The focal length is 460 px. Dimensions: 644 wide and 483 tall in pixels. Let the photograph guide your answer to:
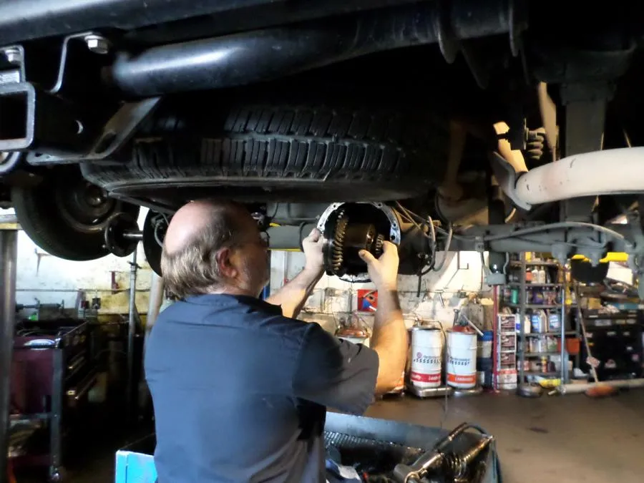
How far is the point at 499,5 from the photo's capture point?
530mm

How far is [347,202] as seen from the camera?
1313mm

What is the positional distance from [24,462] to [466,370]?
3.89 m

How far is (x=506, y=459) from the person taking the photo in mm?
3213

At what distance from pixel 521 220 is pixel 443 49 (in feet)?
5.07

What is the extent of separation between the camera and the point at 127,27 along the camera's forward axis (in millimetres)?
596

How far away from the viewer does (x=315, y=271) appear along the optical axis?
51.6 inches

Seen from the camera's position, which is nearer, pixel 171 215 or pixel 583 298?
pixel 171 215

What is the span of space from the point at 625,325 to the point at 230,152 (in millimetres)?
6026

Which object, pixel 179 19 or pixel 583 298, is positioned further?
pixel 583 298

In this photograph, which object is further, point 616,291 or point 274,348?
point 616,291

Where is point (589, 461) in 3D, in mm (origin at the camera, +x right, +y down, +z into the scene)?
(1879, 1546, 3223)

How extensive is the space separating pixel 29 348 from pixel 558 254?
10.2 ft

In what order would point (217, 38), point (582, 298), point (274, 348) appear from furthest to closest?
point (582, 298)
point (274, 348)
point (217, 38)

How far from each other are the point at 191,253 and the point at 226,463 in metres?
0.39

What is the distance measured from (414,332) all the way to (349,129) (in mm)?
4354

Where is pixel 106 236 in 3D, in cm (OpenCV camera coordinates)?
(-74, -2, 158)

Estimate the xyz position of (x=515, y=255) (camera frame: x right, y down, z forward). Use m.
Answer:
(2.15, 0.15, 5.10)

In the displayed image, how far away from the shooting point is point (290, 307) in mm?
1325

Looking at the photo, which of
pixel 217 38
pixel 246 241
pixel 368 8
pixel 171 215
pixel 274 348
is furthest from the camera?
pixel 171 215

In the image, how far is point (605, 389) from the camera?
488 centimetres

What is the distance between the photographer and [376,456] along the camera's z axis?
2.23 m

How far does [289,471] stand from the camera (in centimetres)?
85
